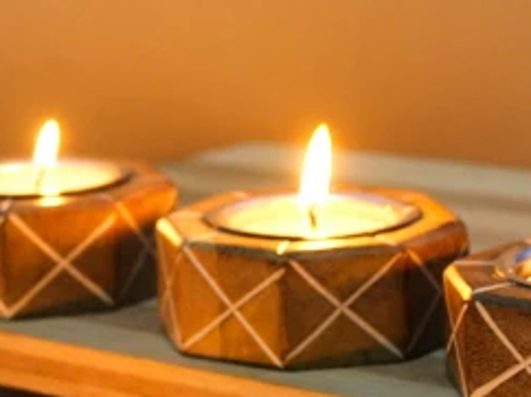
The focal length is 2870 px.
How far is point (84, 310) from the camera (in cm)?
61.6
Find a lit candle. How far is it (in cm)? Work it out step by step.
Position in the image: (314, 207)
Opposite edges: (211, 216), (411, 205)
Size in pixels = sqrt((411 - 211)**2 + (216 - 205)**2) = 200 px
Real size ~ 4.1 cm
Distance from the camera = focal length * real size / size in pixels = 2870 * 4.1 / 200 = 58.8 cm
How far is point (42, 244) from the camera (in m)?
0.608
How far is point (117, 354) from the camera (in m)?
0.586
